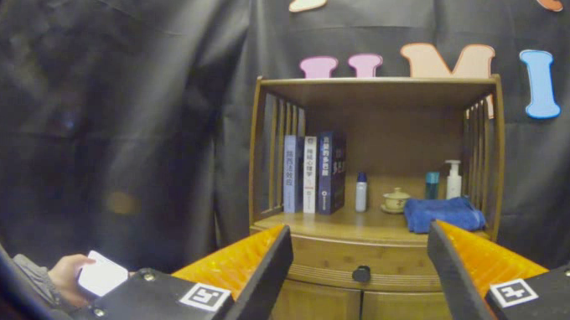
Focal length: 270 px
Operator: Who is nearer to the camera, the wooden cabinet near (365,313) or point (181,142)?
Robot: The wooden cabinet near (365,313)
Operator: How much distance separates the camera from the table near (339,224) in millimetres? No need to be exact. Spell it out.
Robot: Six hundred fifty-nine millimetres
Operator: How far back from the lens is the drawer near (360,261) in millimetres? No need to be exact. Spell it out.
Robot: Five hundred sixteen millimetres
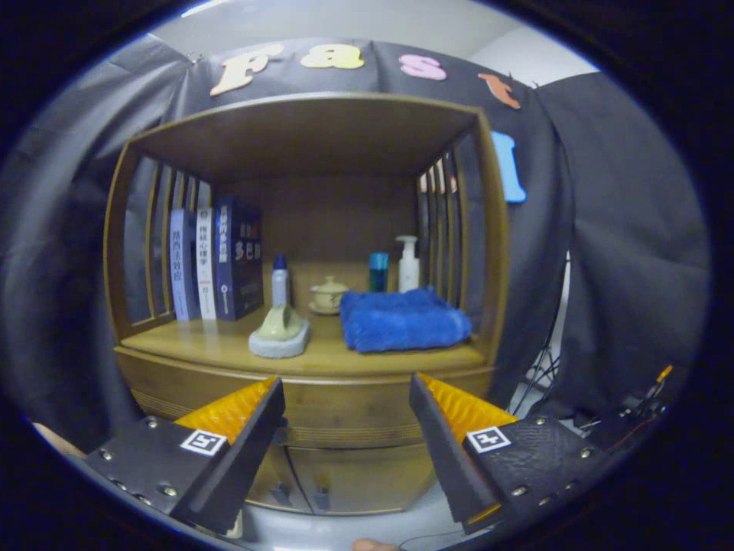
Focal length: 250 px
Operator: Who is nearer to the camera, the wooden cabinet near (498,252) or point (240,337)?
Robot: The wooden cabinet near (498,252)
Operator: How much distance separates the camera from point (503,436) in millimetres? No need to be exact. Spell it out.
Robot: Sixty-three millimetres
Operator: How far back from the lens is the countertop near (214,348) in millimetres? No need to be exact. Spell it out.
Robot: Two hundred eighty-one millimetres
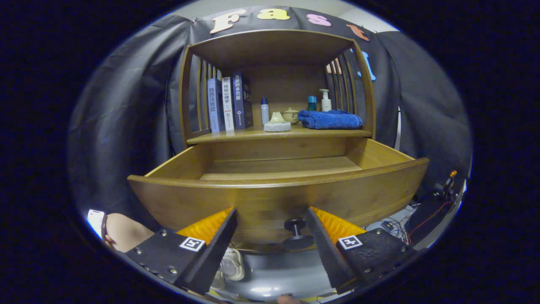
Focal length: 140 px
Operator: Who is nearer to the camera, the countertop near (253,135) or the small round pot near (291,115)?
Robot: The countertop
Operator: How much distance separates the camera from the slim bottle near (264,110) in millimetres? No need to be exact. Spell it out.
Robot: Five hundred thirty-nine millimetres
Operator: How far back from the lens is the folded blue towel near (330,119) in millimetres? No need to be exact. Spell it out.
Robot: Three hundred forty-four millimetres
